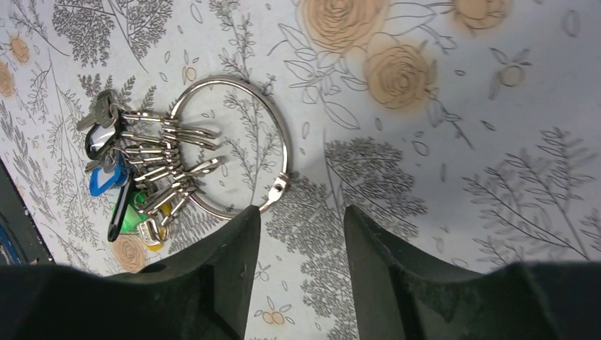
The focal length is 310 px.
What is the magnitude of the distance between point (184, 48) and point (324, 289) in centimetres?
16.2

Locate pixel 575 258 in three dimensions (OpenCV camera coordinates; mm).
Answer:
(115, 36, 129)

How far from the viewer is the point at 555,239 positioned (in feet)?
0.426

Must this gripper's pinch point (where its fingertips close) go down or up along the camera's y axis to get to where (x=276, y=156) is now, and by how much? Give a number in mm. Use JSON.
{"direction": "up", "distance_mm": 28}

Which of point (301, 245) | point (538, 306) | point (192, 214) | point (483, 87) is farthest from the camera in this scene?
point (192, 214)

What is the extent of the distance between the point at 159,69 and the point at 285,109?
0.086 meters

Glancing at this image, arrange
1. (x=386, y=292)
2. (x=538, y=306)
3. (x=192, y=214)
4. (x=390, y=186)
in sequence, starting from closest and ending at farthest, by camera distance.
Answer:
(x=538, y=306)
(x=386, y=292)
(x=390, y=186)
(x=192, y=214)

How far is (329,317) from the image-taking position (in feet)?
0.614

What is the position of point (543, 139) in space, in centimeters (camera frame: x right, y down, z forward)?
(9.6, -1.4, 12.2)

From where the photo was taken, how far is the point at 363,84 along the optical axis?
0.142 meters

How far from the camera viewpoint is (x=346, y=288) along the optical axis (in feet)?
0.580

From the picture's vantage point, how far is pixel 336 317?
0.185 metres

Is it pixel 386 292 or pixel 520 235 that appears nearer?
pixel 386 292

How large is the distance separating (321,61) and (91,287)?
0.133 meters

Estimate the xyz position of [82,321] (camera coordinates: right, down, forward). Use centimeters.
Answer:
(-2.6, 1.8, 3.6)

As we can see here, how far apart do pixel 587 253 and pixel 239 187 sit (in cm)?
17.0

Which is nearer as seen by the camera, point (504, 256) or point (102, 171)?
point (504, 256)

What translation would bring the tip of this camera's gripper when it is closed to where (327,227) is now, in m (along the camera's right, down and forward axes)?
(0.014, 0.011, 0.021)

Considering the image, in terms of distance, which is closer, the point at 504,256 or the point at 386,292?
the point at 386,292

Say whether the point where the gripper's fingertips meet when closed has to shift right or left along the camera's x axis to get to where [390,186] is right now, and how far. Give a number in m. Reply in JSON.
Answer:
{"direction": "right", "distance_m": 0.043}

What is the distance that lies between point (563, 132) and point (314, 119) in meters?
0.104

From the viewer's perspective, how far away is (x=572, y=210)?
12.5 cm

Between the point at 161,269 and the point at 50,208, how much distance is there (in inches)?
10.93

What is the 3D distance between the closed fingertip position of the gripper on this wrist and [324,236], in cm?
3.1

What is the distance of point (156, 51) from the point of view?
18.1cm

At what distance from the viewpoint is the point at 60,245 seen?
11.14 inches

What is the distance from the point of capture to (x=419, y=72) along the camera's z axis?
0.132 metres
